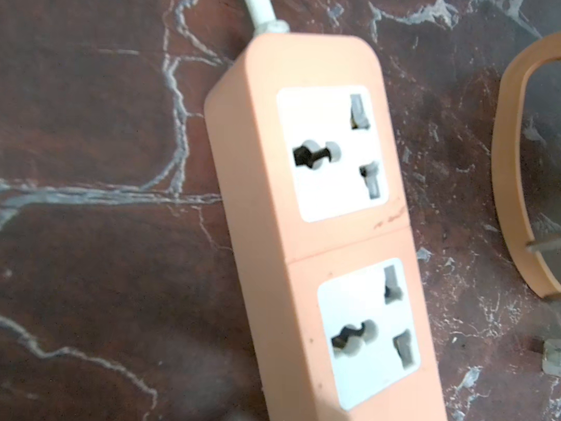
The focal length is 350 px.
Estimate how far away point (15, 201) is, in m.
0.091
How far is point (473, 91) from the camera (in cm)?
18.2
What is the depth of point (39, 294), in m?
0.092
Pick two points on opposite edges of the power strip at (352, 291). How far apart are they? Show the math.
Real size ≈ 5.6 cm
Edges: (247, 311), (419, 279)
Size in pixels = sqrt((419 - 247)^2 + (311 - 279)^2) = 175 px
